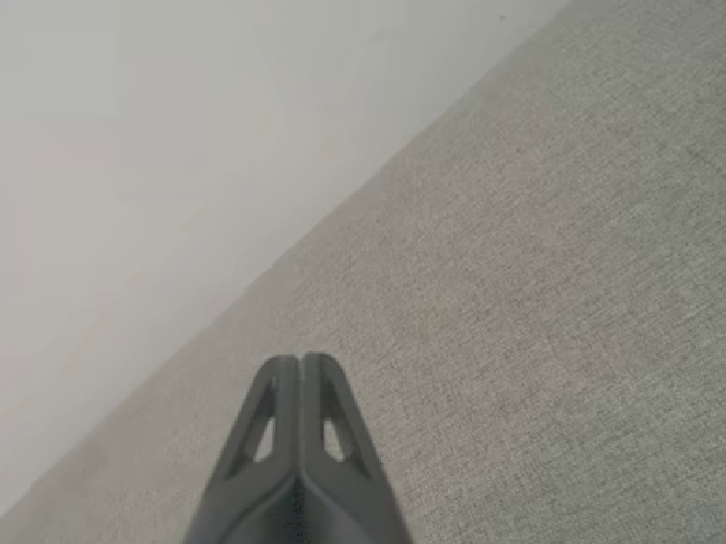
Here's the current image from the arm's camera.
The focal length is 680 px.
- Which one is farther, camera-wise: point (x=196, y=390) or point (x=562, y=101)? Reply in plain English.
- Point (x=196, y=390) is more distant.
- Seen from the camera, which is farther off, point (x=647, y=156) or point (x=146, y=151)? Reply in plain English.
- Point (x=146, y=151), by depth.
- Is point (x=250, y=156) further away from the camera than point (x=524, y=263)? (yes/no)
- yes
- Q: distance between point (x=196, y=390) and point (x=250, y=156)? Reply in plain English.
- It comes to 0.267 metres.
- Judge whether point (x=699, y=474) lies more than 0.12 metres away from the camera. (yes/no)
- yes
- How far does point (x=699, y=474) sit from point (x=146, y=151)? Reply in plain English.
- Just about 0.517 metres.
